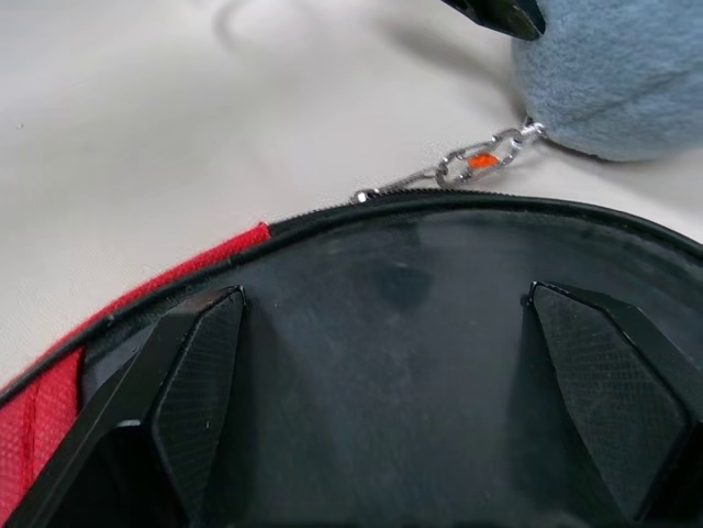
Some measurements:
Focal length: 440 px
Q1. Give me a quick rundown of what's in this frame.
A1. A large dark, rounded item with a black rim and a red fabric section on the left fills the lower part of the view, with two black gripper fingers over it. A short silver chain with a bit of orange on it runs from the rim to a blue-grey plush object at the top right.

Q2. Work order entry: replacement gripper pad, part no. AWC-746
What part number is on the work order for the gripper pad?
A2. AWC-746

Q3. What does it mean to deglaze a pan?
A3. Loosening browned bits with liquid

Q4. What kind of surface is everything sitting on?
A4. It's a plain, off-white surface.

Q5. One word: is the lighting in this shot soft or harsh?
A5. Soft

Q6. Can you tell if the spot at 656,96 is more than 20 centimetres away from the camera?
A6. No

Q7. How far off is the spot at 255,509 from whoever took this picture? Report lengths in centimeters.
A7. 8.0 centimetres from the camera.

